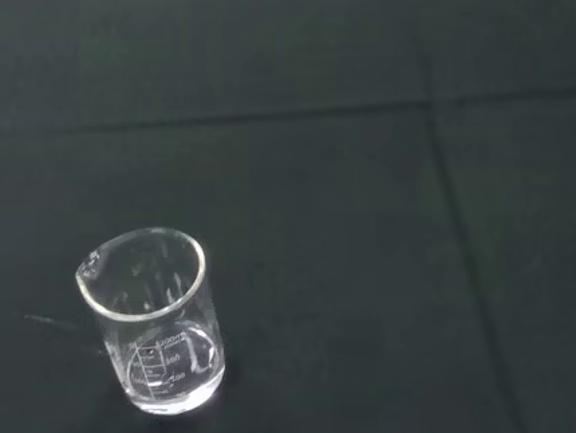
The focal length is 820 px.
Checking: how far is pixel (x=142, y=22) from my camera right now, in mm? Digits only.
842
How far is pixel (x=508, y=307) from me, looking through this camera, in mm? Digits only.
535
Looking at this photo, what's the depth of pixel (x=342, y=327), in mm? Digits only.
537
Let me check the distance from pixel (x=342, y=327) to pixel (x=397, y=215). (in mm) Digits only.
112
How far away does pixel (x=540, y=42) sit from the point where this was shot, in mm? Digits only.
757
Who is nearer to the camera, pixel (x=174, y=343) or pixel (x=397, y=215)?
pixel (x=174, y=343)
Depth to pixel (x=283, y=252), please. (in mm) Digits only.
590
